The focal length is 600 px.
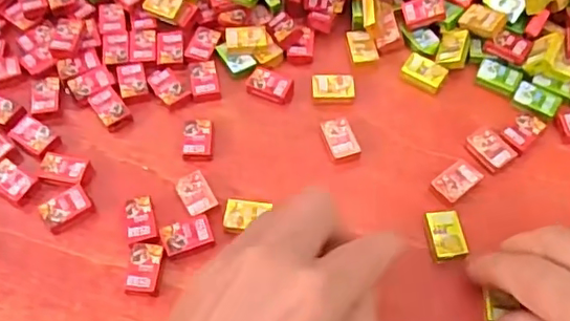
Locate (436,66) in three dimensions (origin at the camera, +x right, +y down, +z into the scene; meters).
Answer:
(0.093, -0.058, 0.367)

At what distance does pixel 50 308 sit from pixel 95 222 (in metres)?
0.050

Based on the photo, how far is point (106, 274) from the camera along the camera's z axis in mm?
310

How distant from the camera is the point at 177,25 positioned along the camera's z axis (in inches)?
14.91

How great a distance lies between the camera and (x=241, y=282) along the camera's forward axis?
0.223 meters

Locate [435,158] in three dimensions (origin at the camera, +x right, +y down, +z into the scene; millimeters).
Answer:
(86, -1, 342)

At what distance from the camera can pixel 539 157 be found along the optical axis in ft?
1.119

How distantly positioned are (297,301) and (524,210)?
0.170 metres

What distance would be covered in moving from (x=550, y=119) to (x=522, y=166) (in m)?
0.037

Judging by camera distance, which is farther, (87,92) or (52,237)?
(87,92)

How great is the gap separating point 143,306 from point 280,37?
18.1cm

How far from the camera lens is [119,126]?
35.1 cm

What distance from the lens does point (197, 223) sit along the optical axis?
0.316 m

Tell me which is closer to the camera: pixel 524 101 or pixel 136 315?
pixel 136 315

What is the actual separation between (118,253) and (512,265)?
19.4 centimetres

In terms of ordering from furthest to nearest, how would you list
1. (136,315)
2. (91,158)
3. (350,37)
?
(350,37)
(91,158)
(136,315)

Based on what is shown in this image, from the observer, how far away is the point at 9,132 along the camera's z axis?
34.5cm

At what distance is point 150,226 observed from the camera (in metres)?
0.316

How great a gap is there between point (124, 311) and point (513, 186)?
22.0cm

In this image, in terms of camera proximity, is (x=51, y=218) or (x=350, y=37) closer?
(x=51, y=218)

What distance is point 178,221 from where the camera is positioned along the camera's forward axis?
31.7 centimetres

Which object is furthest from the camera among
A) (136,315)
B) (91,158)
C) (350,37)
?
(350,37)

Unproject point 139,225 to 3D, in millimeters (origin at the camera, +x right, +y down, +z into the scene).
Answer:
(-77, 34, 315)
